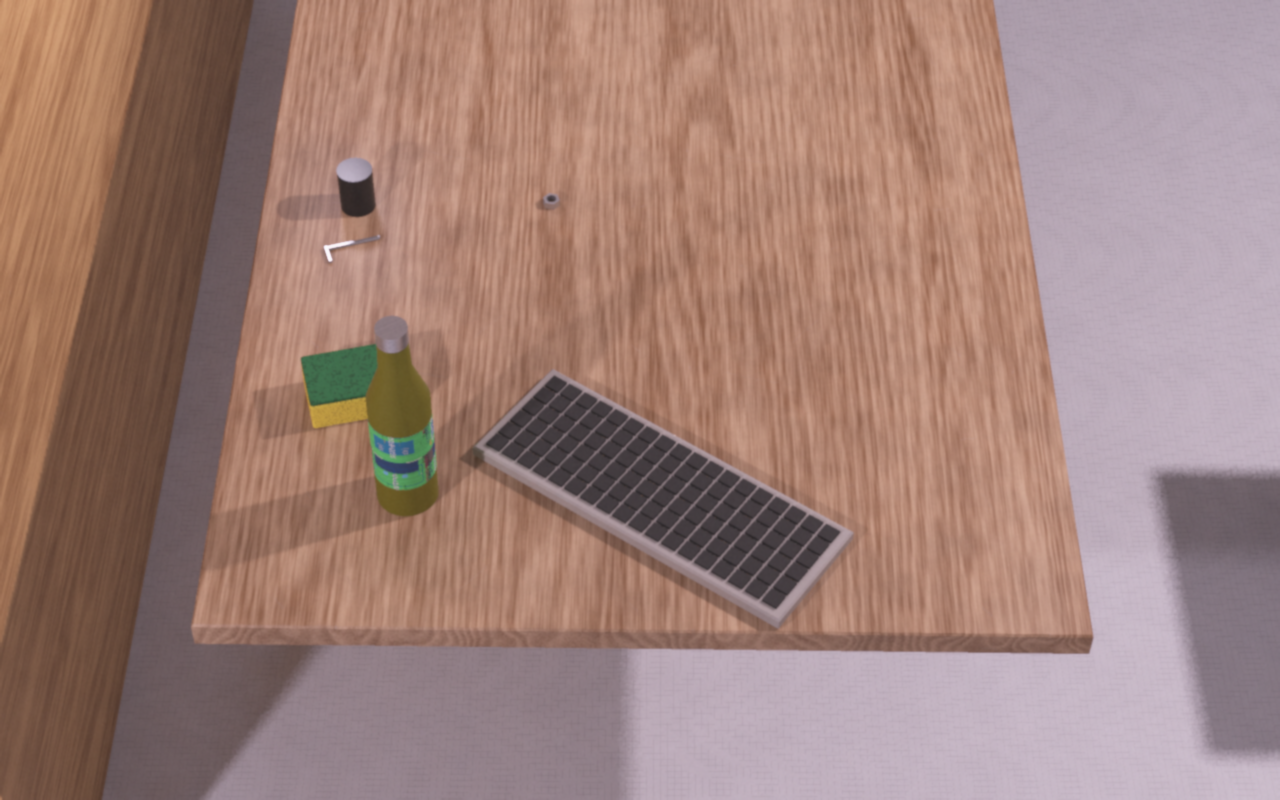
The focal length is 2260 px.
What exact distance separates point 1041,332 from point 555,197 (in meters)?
0.542

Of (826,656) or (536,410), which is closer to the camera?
(536,410)

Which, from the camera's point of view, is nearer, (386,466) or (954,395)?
(386,466)

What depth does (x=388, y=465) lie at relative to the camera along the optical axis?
2.113m

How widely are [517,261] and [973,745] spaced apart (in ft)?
2.890

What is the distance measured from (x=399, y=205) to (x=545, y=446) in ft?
1.299

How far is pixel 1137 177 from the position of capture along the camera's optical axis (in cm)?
348.3

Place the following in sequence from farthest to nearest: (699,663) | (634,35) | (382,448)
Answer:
1. (699,663)
2. (634,35)
3. (382,448)

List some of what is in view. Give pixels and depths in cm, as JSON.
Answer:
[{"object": "keyboard", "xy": [665, 497], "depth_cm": 216.4}, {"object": "hex key", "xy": [346, 245], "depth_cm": 240.7}]

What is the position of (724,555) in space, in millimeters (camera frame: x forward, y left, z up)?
(2118, -79, -146)

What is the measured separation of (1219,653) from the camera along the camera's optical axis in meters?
2.886

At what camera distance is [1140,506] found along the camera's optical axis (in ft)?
9.995

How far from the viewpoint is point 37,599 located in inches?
94.95

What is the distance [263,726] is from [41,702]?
0.411 meters

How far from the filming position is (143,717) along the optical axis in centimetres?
280.1

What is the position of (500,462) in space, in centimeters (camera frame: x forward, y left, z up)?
(219.6, 13.6, -6.1)

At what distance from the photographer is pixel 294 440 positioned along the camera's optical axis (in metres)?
2.228

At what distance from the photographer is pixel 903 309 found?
2358mm
